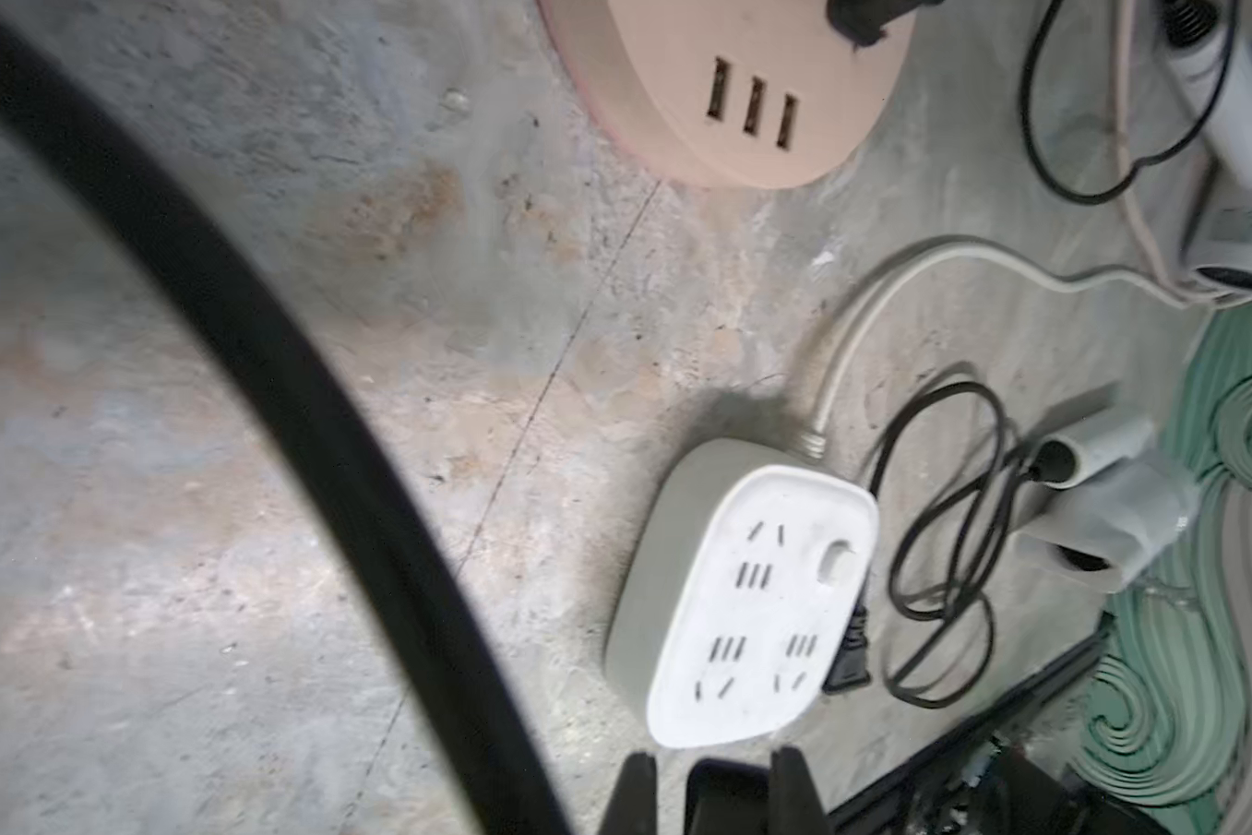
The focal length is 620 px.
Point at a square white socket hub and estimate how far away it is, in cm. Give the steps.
Position in the image: (752, 559)
Endpoints: (676, 748), (792, 458)
Span in the image = sqrt((792 - 676)^2 + (748 - 458)^2) = 312 px
Physical span ≈ 9.8 cm
Depth = focal length * physical span / span in the image = 620 * 9.8 / 312 = 19.5 cm
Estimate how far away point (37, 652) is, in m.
0.12
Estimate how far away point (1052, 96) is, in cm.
29.8
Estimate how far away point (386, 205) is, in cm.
13.6
